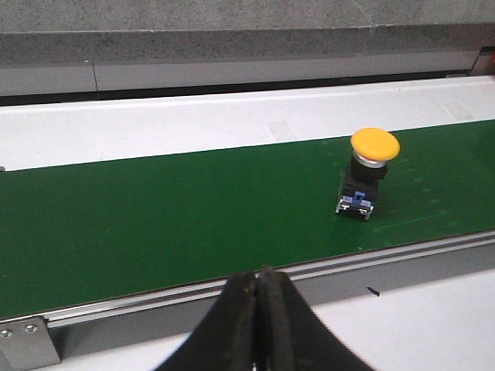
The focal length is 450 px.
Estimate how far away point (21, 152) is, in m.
0.509
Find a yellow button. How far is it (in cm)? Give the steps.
Position in the image: (375, 143)
Edges: (351, 144), (399, 144)
Apparent span = 399 - 351 = 48 px
True span ≈ 3.8 cm
Depth = focal length × true span / apparent span = 450 × 3.8 / 48 = 35.6 cm
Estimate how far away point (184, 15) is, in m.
0.579
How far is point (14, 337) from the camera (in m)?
0.308
